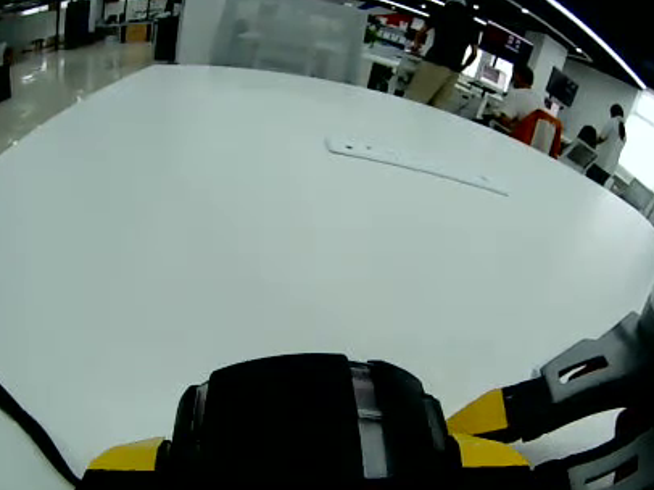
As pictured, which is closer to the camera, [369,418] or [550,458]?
[369,418]

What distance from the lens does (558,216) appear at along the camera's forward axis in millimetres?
442

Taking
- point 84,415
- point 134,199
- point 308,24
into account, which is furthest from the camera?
point 308,24

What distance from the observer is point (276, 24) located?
89.6cm

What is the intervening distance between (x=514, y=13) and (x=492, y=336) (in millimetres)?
6632

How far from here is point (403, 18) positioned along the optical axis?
4.49m

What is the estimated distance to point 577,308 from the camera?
26.4cm

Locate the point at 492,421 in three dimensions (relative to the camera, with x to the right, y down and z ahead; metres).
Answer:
(0.074, 0.076, 0.124)

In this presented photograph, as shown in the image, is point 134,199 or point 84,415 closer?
point 84,415

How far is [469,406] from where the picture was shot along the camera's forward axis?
0.14 m

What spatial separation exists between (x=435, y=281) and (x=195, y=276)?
6.73 inches

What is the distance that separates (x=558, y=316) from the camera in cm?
24.8

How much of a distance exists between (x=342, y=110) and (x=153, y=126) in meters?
0.32

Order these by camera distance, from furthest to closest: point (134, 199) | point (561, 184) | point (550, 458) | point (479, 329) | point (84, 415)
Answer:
point (561, 184), point (134, 199), point (479, 329), point (550, 458), point (84, 415)

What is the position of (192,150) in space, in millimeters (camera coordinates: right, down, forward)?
(-146, -105, 344)

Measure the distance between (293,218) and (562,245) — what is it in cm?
34.2

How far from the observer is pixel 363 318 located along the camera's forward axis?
0.673ft

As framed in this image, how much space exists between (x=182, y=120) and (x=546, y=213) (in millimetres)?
537

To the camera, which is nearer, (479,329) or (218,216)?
(479,329)

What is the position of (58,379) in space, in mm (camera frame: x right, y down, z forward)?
(-139, 66, 126)

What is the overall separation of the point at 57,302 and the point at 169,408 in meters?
0.11

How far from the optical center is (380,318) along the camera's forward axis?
20.8 centimetres

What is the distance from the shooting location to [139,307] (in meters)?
0.18
